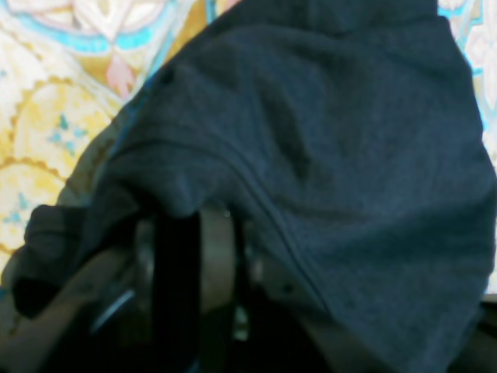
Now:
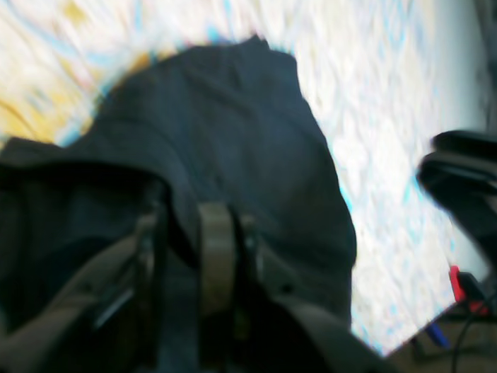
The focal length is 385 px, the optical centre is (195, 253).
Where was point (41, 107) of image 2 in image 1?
[69, 141]
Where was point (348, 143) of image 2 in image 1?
[488, 28]
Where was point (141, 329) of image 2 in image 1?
on the gripper
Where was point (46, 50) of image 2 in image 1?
[62, 54]
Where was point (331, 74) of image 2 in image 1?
out of view
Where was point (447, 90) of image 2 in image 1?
out of view
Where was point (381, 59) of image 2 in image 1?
out of view
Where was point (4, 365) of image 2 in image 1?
on the gripper
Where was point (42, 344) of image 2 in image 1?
on the gripper
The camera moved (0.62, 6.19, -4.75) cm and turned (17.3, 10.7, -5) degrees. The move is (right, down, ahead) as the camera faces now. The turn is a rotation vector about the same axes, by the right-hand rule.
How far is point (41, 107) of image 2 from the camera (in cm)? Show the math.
In image 1: (69, 141)
Lens distortion: small
With the camera's turn undone = (69, 141) rotated by (-17.3, -10.7, 5) degrees = (-3, 242)
Shift in y = 242 - 107 = 135 px
Pixels from centre = 242 - 253 = -11 px
Depth = (focal length × move down - pixels from centre × move ahead) / shift = (385 × 6.19 - (-11) × (-4.75)) / 135 = (2383.15 - 52.25) / 135 = 2330.9 / 135 = 17.3 cm
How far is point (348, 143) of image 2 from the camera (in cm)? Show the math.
In image 1: (488, 28)
Lens distortion: too large to triangulate
Depth ≈ 39.2 cm
